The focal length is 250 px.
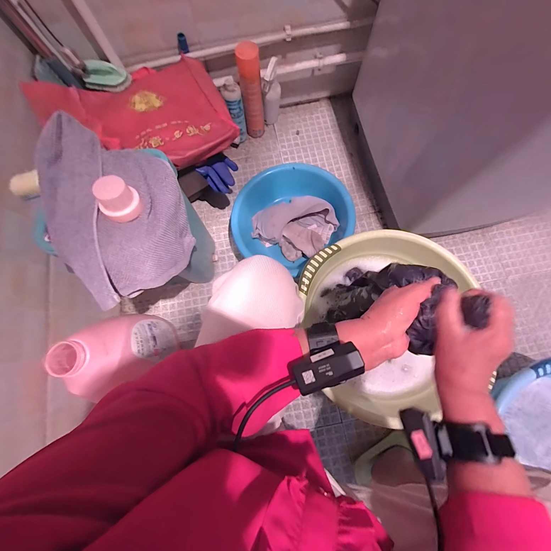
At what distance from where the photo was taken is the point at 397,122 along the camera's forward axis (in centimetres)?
62.6

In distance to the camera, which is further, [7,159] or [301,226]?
[301,226]

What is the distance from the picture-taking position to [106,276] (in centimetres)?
41.0

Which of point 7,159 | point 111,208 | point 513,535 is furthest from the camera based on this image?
point 7,159

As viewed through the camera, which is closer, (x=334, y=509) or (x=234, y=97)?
(x=334, y=509)

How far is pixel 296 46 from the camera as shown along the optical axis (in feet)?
2.471

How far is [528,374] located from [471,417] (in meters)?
0.449

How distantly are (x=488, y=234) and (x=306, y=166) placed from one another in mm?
618

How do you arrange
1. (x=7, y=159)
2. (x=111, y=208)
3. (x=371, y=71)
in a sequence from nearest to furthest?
(x=111, y=208) → (x=7, y=159) → (x=371, y=71)

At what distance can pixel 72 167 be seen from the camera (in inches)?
15.50

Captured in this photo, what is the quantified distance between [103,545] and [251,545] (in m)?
0.094

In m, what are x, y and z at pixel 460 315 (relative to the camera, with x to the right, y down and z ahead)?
(0.212, 0.046, 0.289)

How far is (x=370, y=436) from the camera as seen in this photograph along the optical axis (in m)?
0.683

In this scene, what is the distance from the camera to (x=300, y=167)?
75.0cm

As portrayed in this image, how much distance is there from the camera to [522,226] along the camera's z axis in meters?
0.804

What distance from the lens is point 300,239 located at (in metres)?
0.748

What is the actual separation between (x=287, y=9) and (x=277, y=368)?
87.2 centimetres

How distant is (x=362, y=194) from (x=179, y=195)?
0.627 metres

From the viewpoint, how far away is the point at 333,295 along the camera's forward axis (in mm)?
669

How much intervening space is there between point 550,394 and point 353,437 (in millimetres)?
484

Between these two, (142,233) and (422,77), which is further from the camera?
(422,77)

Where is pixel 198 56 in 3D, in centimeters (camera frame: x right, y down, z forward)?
(-21.8, -62.0, 71.4)

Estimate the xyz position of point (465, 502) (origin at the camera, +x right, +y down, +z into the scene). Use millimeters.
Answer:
(192, 230, 255)
